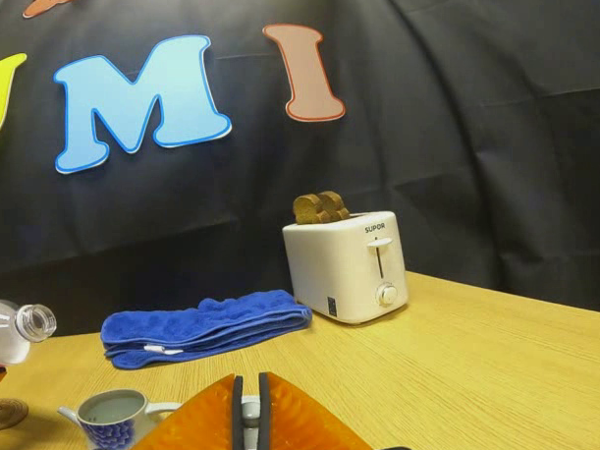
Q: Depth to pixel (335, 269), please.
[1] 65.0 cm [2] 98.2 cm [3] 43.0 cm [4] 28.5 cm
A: 3
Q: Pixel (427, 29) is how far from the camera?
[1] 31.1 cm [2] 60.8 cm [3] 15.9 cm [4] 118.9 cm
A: 2
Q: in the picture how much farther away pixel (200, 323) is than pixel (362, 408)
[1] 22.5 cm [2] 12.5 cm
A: 1
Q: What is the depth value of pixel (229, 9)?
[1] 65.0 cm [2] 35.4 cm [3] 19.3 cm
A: 1
